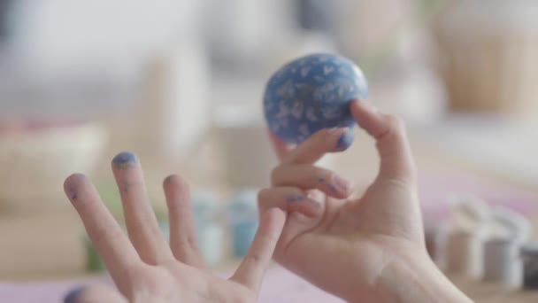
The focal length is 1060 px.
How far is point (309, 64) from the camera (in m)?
0.58
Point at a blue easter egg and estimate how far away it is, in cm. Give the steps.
Position in the image: (313, 97)
Edge pixels: (265, 119), (363, 73)
Size in the image = √((363 - 265)² + (119 - 73)²) = 108 px
Actual size ≈ 5.8 cm
Distance = focal length × actual size / size in the image = 1060 × 5.8 / 108 = 56.9 cm
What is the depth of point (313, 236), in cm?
56.0
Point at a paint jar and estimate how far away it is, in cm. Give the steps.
Position in the image: (208, 226)
Edge pixels: (202, 190), (214, 264)
Size in the image = √((214 - 202)² + (264 - 190)²) = 75 px
Actual size ≈ 4.6 cm
Distance = focal length × actual size / size in the image = 1060 × 4.6 / 75 = 65.0 cm
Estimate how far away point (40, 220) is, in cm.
76.5
